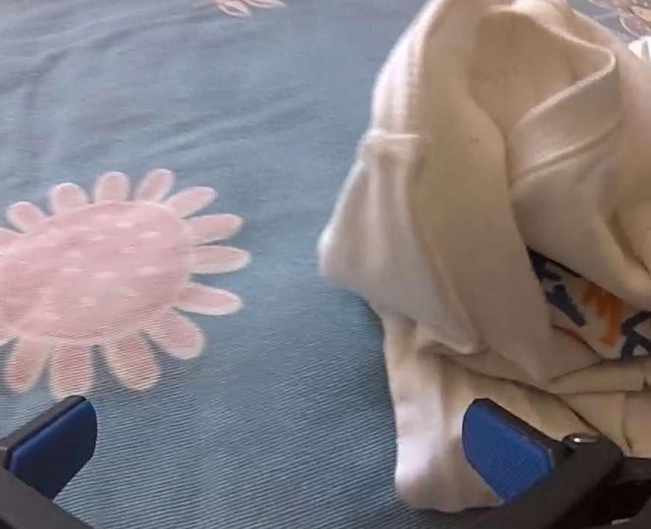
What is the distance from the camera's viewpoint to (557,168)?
0.514 ft

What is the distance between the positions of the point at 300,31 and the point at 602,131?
0.287 metres

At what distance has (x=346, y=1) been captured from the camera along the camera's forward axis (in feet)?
1.398

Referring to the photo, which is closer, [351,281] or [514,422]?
[514,422]

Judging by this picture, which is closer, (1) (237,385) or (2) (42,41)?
(1) (237,385)

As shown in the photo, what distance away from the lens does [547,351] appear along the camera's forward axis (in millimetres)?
171

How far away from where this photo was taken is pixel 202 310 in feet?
0.757

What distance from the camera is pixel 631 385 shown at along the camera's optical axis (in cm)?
16.7

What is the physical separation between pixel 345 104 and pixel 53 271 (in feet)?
0.632

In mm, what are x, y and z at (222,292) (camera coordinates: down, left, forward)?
(12, 44, 237)

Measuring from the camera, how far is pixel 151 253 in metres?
0.249

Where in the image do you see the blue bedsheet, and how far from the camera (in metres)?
(60, 78), 0.352 metres

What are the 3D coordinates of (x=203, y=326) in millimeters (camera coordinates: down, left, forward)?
(25, 49, 225)

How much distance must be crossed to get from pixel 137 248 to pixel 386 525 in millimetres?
163

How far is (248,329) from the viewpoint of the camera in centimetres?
22.5

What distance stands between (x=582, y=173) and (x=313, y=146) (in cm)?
17.3

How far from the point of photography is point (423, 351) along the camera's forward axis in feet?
0.621

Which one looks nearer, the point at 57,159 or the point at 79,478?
the point at 79,478
